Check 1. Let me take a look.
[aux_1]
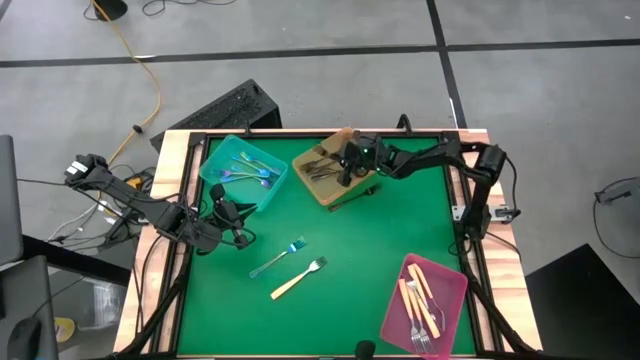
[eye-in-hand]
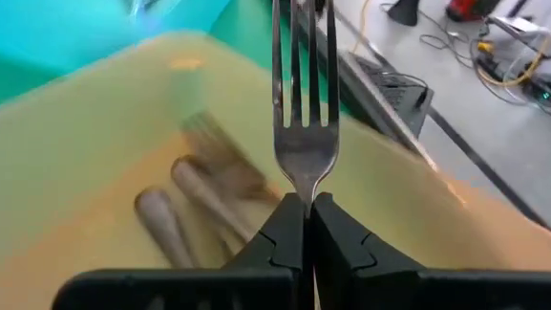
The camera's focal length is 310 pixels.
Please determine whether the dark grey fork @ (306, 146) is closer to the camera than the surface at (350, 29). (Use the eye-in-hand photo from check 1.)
yes
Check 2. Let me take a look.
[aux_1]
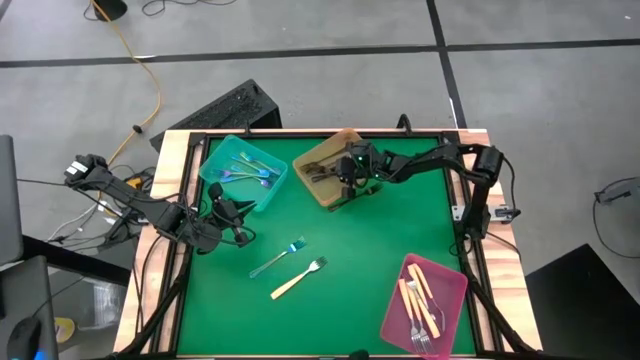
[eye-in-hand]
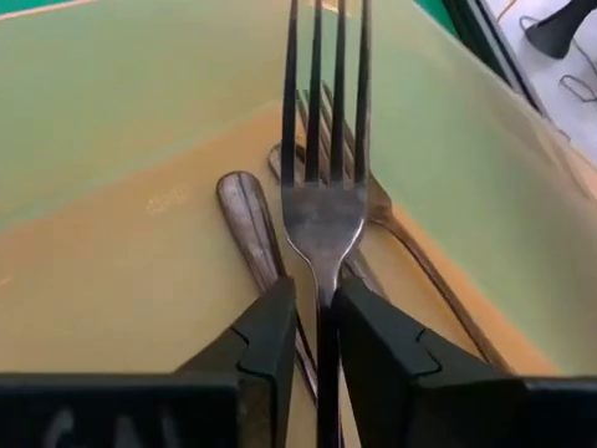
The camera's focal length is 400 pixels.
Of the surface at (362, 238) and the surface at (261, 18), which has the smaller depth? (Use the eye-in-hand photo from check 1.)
the surface at (362, 238)
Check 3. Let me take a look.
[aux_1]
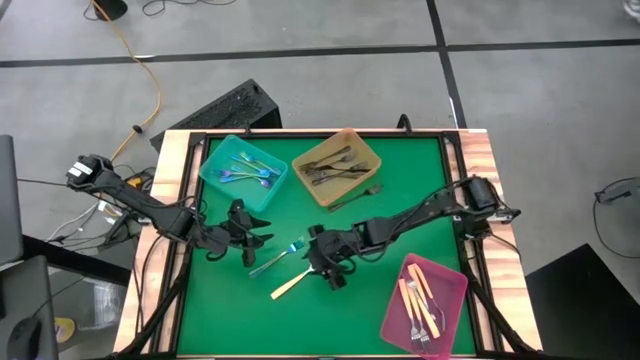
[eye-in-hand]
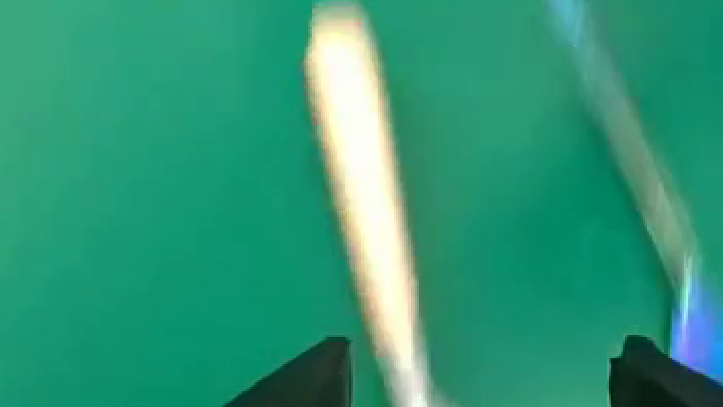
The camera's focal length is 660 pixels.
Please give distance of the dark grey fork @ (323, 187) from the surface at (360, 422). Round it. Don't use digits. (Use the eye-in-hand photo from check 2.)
six centimetres
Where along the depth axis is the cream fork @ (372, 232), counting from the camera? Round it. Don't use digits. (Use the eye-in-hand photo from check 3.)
twenty centimetres
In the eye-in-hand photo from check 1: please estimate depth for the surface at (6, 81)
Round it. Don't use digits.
twenty-four centimetres
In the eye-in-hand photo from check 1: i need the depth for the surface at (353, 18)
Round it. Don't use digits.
two hundred thirty-six centimetres
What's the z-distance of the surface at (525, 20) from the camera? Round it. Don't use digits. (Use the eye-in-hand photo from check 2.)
two hundred thirty-seven centimetres
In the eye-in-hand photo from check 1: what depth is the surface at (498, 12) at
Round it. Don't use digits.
two hundred seventy-two centimetres
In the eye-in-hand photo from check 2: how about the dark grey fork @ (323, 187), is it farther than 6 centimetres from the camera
yes
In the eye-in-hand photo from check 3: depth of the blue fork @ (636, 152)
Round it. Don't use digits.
twenty-three centimetres
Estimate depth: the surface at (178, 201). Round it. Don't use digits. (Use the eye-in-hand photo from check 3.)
twenty-one centimetres
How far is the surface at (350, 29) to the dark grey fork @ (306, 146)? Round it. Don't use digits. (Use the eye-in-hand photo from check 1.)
two hundred thirty-eight centimetres
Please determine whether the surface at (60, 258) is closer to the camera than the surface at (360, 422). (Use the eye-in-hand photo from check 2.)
no
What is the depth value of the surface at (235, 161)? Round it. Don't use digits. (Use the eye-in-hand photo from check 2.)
eighteen centimetres
